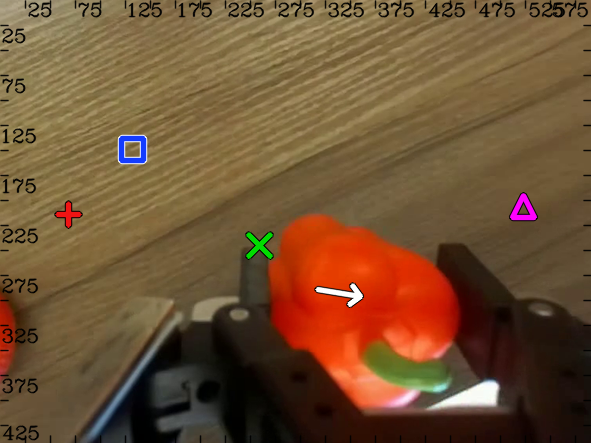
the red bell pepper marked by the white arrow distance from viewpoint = 14.4 centimeters.
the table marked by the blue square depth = 26.6 centimeters.
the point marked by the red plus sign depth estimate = 26.8 centimeters.
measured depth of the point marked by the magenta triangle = 31.9 centimeters.
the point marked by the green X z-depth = 29.4 centimeters.
